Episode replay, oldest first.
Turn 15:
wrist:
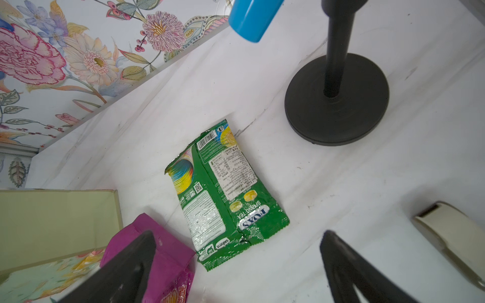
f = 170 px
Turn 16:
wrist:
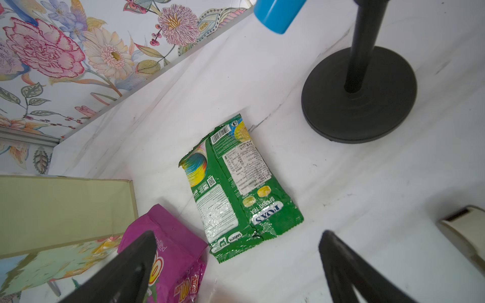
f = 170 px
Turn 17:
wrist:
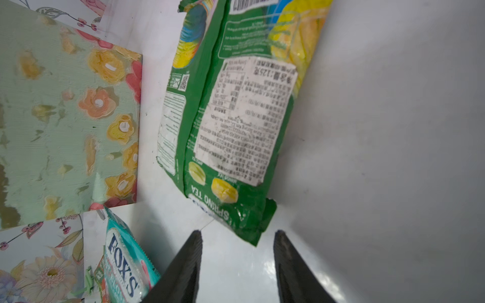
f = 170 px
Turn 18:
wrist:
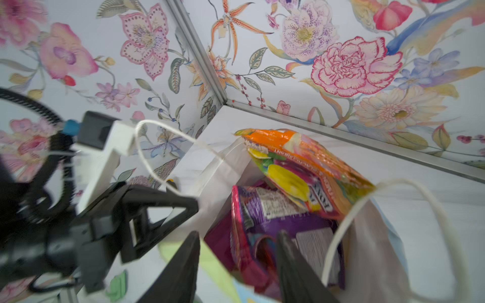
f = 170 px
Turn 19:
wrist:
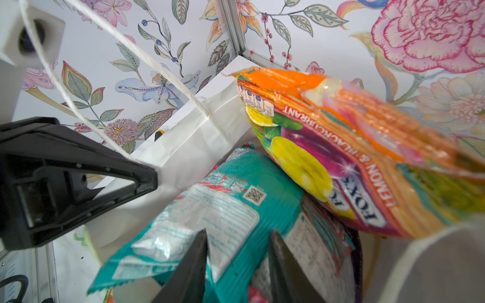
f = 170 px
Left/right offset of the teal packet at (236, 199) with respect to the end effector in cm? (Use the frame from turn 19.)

right by 0.1cm

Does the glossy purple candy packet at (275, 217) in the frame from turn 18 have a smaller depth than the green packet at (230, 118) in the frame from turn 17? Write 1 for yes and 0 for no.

0

